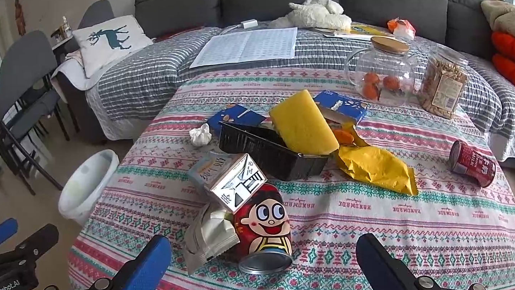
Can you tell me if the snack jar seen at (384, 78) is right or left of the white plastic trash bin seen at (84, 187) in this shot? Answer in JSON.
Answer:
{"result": "right"}
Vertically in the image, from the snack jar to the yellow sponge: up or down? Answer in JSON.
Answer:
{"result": "down"}
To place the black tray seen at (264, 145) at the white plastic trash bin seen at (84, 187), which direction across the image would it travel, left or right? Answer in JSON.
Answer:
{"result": "left"}
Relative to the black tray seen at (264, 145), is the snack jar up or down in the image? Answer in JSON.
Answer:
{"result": "up"}
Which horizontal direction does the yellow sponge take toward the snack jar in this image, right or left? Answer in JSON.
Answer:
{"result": "right"}
